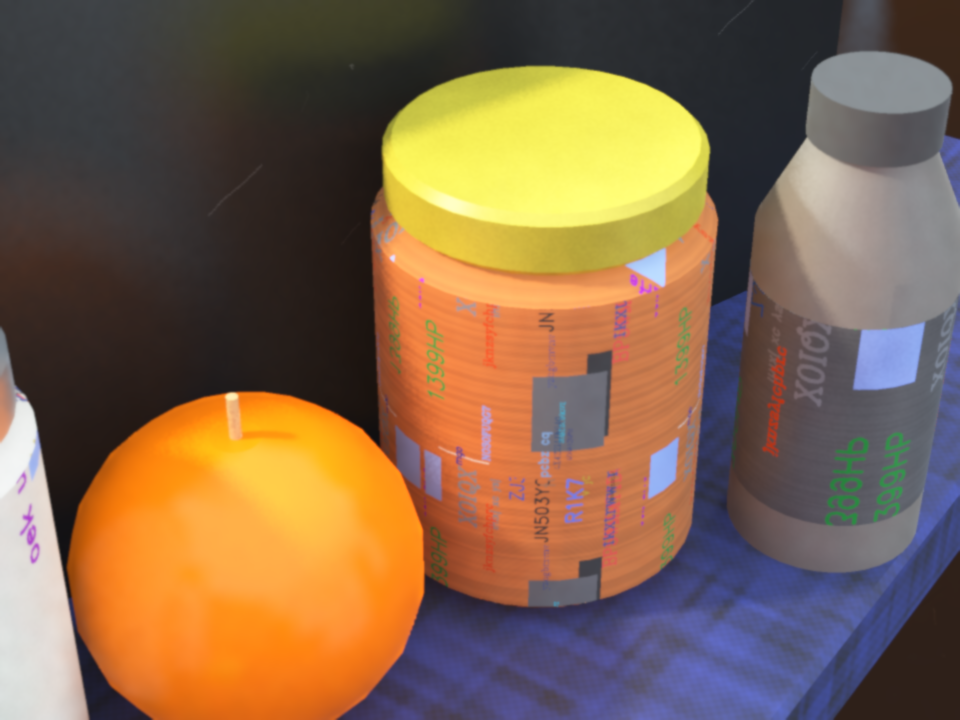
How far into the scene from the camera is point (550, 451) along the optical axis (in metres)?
0.396

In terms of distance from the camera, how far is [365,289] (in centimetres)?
44.7

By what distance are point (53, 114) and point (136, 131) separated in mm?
20

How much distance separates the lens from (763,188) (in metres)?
0.527

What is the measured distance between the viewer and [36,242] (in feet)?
1.250

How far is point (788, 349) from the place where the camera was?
411mm

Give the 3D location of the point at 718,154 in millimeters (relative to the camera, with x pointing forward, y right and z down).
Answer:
(507, 67, -58)

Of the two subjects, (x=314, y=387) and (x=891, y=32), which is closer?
(x=314, y=387)

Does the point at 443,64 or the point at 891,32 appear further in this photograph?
the point at 891,32

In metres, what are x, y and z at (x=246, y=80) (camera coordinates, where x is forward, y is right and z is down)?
(0.395, -0.051, -0.061)

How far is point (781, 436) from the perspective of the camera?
0.425 m

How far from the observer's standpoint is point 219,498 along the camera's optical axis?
359 millimetres

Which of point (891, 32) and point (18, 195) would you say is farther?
point (891, 32)

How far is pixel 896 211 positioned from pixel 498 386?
0.094 meters

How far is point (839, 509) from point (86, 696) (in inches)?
7.12

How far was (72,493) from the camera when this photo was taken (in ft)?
1.376

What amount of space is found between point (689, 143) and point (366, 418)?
124 millimetres
